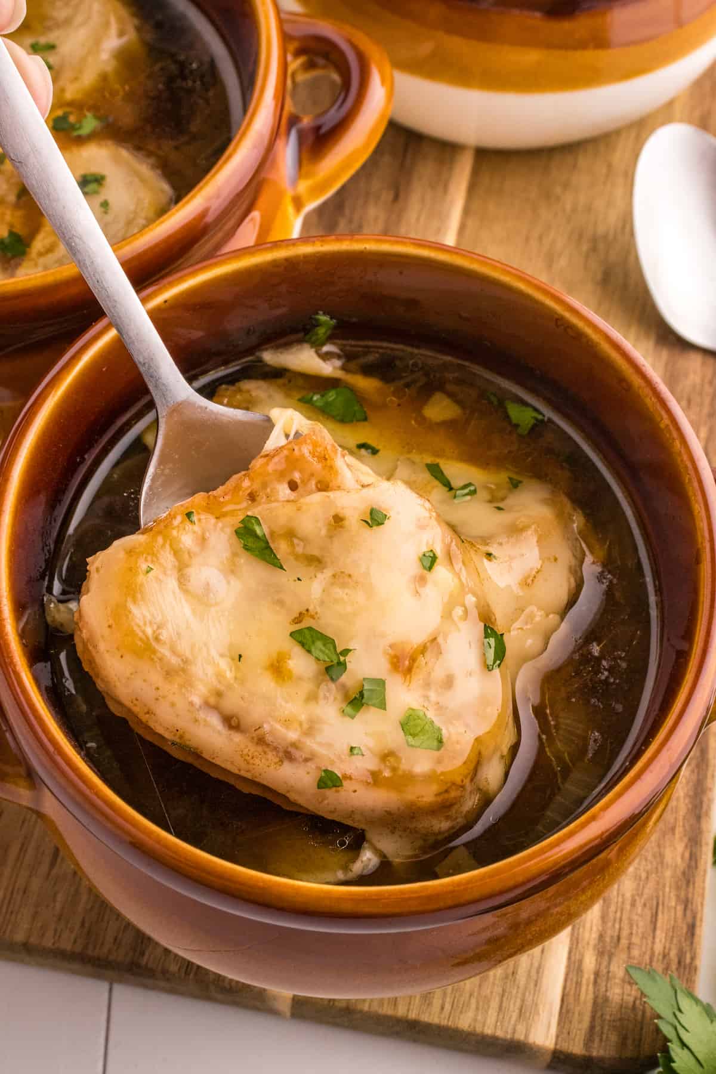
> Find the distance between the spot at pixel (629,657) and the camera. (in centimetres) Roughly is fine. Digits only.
33
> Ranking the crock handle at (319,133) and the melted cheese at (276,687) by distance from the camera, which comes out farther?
crock handle
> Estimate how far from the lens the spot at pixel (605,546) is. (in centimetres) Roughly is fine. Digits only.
34
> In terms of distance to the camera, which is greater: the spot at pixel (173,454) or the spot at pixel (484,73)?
spot at pixel (484,73)
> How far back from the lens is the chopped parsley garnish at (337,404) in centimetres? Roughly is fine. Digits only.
35
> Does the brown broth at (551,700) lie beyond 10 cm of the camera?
yes
